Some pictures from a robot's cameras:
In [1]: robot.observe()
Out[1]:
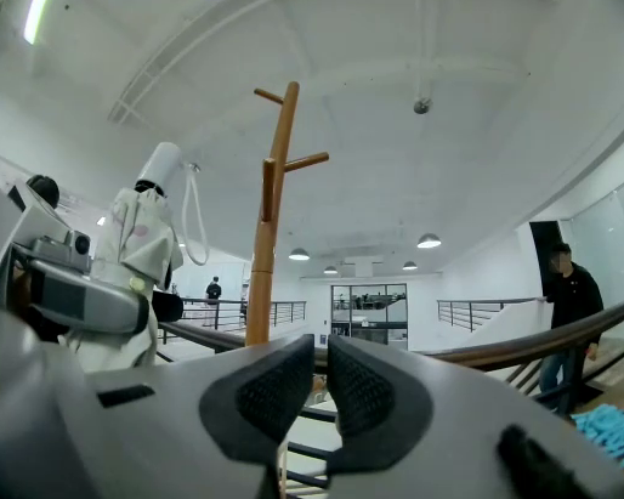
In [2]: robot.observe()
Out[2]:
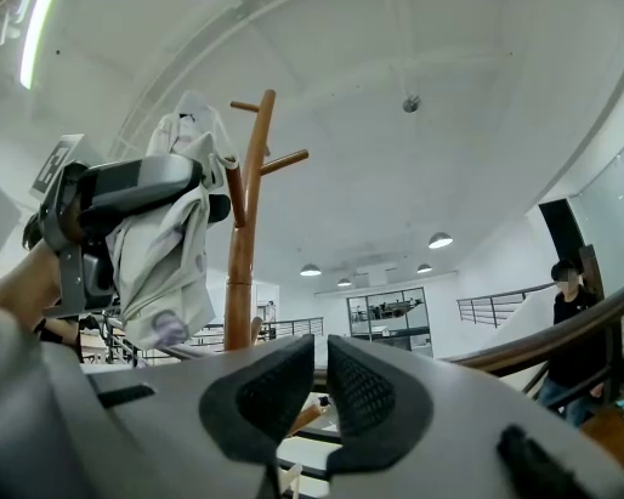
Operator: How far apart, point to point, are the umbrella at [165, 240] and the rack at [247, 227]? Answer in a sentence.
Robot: distance from the umbrella at [165, 240] to the rack at [247, 227] is roughly 0.16 m
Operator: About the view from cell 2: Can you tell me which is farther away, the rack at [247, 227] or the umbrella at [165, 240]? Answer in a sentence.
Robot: As for the rack at [247, 227] and the umbrella at [165, 240], the farther away is the rack.
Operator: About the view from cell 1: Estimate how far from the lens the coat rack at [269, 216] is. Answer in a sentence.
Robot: The distance between the lens and the coat rack at [269, 216] is 0.27 m.
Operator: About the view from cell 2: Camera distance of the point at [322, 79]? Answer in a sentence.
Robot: The point at [322, 79] is at a depth of 1.74 m.
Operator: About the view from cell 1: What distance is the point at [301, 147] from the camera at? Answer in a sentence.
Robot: The z-distance from the camera to the point at [301, 147] is 2.88 m.
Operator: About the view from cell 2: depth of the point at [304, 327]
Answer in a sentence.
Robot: The camera is separated from the point at [304, 327] by 6.77 m.
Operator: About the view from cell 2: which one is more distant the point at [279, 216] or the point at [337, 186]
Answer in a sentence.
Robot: Of the two, the point at [279, 216] and the point at [337, 186], the farther is the point at [279, 216].
